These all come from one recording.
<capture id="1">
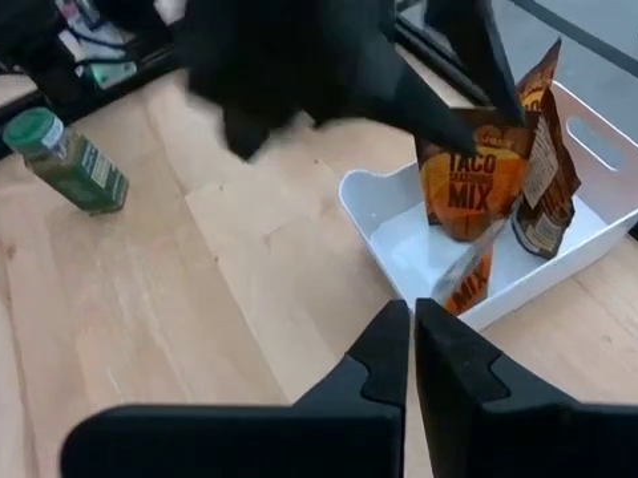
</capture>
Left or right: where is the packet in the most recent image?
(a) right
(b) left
(a)
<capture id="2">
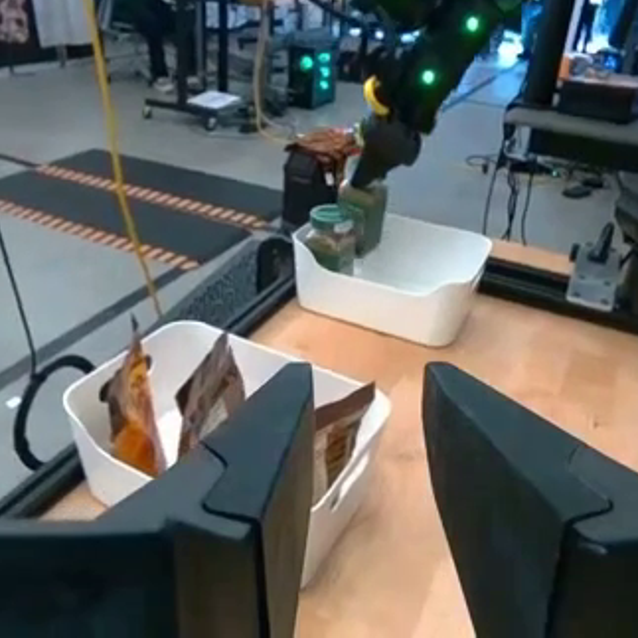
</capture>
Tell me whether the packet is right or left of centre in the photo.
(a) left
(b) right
(a)
